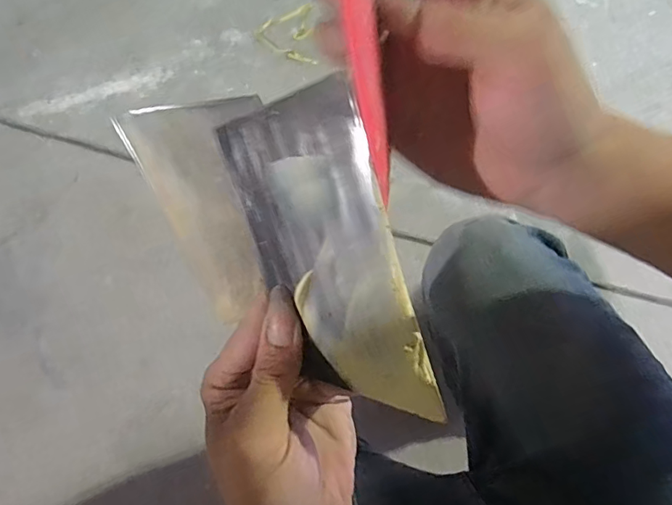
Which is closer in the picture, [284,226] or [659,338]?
[284,226]

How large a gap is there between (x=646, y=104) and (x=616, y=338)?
93.7 cm

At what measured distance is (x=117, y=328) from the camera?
909 mm

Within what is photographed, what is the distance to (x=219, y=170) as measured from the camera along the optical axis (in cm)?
23.5

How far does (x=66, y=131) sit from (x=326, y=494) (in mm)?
1101

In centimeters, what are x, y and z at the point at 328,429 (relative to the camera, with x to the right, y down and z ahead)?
(-0.4, 9.4, 26.2)

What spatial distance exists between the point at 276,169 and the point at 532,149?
0.359 feet

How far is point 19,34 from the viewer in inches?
46.92

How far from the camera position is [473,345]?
0.385m

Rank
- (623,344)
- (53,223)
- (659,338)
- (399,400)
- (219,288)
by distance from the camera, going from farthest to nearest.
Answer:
1. (53,223)
2. (659,338)
3. (623,344)
4. (219,288)
5. (399,400)

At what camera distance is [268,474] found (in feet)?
0.710

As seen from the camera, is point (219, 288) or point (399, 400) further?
point (219, 288)

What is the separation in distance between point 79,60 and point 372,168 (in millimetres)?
1236

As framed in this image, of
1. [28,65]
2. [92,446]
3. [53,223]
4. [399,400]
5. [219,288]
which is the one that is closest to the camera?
[399,400]

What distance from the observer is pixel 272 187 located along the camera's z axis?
21.8 centimetres

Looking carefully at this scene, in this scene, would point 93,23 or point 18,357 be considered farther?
point 93,23

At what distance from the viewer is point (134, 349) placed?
886mm

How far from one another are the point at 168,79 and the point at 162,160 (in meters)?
0.995

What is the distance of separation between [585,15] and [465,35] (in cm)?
121.3

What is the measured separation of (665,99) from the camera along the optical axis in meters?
1.053

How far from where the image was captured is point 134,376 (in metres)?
0.868

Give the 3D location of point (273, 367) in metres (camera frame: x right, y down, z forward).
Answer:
(-0.029, 0.053, 0.228)

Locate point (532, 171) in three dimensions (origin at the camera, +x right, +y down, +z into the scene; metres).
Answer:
(0.087, -0.036, 0.218)
